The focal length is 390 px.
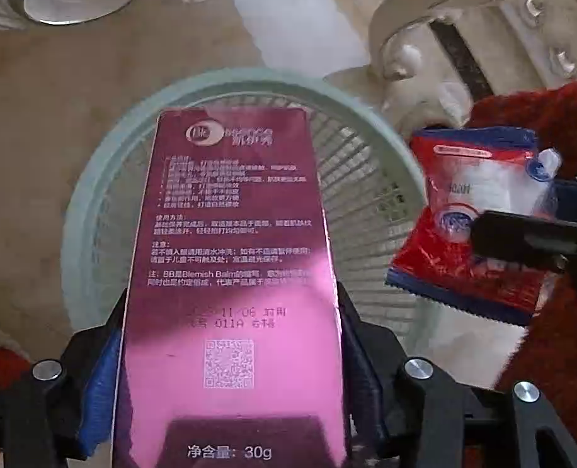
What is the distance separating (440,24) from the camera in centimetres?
65.0

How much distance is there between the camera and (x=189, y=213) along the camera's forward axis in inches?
4.25

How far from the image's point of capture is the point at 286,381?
87 mm

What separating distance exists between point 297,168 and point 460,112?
45.7 centimetres

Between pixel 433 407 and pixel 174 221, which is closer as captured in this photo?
pixel 433 407

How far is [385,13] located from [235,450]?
20.10 inches

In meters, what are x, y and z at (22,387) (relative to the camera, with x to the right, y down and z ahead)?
(-0.054, 0.034, 0.063)

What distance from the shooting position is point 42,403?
6.0 centimetres

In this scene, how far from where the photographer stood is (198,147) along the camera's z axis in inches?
4.80

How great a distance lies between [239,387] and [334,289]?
36mm

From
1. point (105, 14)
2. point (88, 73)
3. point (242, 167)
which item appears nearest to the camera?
point (242, 167)

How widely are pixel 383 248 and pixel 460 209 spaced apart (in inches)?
6.60

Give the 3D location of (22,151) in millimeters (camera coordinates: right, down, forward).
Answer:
(-309, -93, 370)

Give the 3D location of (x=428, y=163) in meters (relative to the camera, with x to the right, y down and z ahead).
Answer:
(0.059, -0.029, 0.154)

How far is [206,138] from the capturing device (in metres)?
0.124

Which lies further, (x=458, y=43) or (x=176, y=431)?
(x=458, y=43)

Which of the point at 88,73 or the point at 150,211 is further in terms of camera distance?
the point at 88,73

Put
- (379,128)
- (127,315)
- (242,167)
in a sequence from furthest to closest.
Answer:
(379,128), (242,167), (127,315)

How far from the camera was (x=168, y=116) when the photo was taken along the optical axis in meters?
0.129

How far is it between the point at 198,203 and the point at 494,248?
0.105 meters

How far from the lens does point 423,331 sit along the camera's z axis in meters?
0.255

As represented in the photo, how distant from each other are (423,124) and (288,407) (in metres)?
0.495

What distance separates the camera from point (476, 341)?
572 mm
